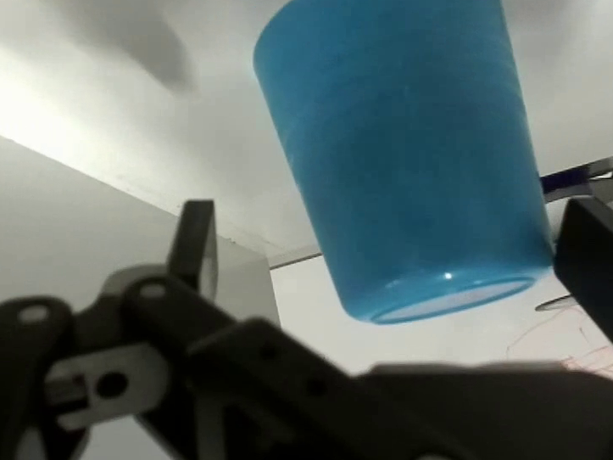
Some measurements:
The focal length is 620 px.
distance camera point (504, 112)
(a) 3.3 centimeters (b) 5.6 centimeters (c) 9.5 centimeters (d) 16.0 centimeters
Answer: d
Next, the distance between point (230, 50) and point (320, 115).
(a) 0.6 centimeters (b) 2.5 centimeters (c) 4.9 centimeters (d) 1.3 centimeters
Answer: c
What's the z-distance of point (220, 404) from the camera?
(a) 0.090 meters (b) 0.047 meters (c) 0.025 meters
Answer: a
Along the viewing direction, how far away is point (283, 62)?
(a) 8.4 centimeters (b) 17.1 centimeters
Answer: b
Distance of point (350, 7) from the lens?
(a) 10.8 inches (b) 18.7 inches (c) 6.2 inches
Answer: c
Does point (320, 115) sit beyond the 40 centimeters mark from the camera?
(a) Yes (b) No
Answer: b
